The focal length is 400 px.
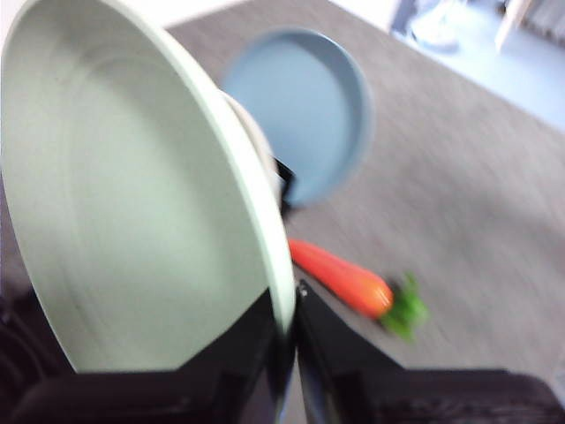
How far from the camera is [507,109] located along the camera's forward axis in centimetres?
75.7

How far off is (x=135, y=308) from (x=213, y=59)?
0.588 metres

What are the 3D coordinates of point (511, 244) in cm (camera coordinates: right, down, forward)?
(30.3, 4.3, 54.9)

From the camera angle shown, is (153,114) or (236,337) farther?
(153,114)

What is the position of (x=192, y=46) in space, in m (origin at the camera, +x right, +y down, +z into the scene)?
(-0.169, -0.293, 0.709)

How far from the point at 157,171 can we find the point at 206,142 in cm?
3.7

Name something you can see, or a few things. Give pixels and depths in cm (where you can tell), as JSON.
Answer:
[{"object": "blue plate", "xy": [309, 116], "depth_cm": 48.5}, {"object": "plate rack", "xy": [282, 181]}]

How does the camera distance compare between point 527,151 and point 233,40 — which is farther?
point 233,40

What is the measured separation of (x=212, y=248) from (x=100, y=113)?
0.078 metres

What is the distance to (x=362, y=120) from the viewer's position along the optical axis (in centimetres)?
45.6

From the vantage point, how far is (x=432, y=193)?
0.585m

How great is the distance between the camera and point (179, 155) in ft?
0.510

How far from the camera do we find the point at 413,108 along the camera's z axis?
71.1cm

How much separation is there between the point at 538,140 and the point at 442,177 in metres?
0.242

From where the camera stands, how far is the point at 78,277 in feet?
0.714

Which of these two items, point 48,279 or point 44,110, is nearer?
point 44,110

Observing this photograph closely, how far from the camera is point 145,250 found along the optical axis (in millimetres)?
185

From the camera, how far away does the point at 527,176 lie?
0.644m
